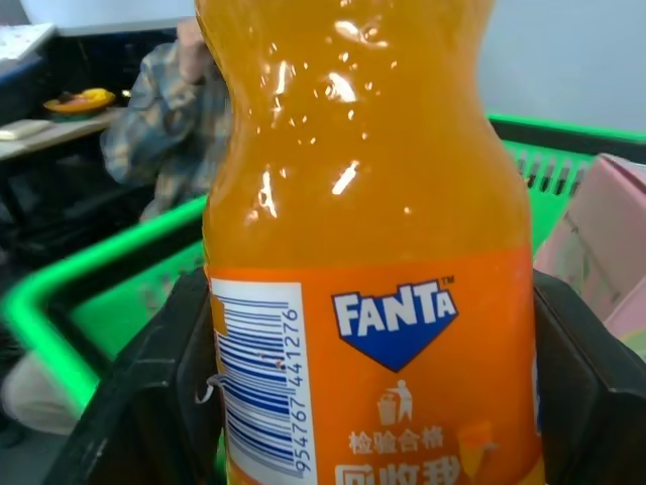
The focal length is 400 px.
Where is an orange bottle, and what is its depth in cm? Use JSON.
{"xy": [368, 202], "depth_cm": 6.0}
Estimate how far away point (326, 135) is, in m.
0.064
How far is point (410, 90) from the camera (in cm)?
6.4
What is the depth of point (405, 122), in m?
0.064
